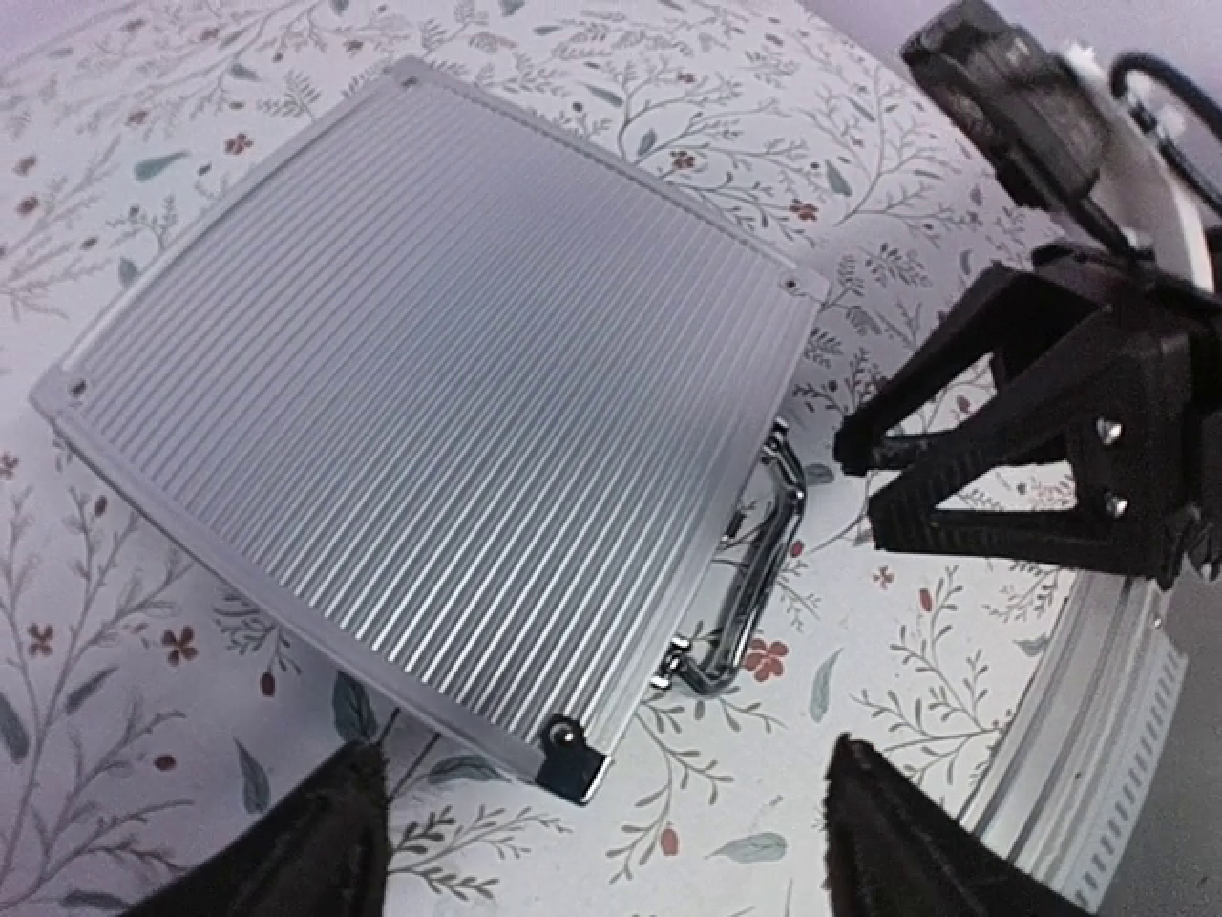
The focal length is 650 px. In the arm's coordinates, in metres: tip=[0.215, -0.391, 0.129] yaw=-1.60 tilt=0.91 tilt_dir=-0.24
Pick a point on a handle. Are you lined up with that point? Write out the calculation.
Handle: at (711, 677)
Where the gripper would land, going straight down: (542, 763)
Gap right in the picture ~ 0.070 m
Gap up in the picture ~ 0.028 m
Picture right, in the arm's axes = (cos(yaw), sin(yaw)) = (cos(-1.60), sin(-1.60)) = (-0.029, -1.000)
Picture up, in the arm's axes = (-sin(yaw), cos(yaw)) = (1.000, -0.029)
Move = gap right * picture right + gap up * picture up = 0.070 * (-0.029, -1.000) + 0.028 * (1.000, -0.029) = (0.026, -0.071) m
Goal = tip + move = (0.215, -0.391) + (0.026, -0.071) = (0.241, -0.462) m
Distance to move = sqrt(0.026**2 + (-0.071)**2) = 0.076 m
Lined up (within 0.02 m)? 0.076 >= 0.02, so no
